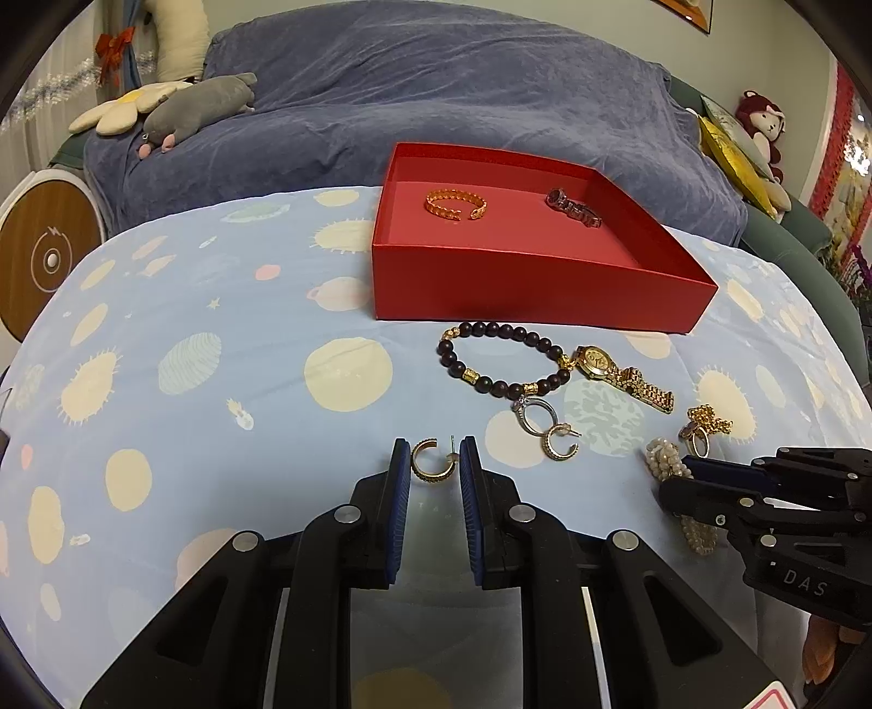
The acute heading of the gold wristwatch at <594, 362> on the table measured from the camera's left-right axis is 25 degrees.
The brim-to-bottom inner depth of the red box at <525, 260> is 4.8 cm.
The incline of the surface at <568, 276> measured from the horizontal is 90 degrees.
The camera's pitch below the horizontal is 48 degrees.
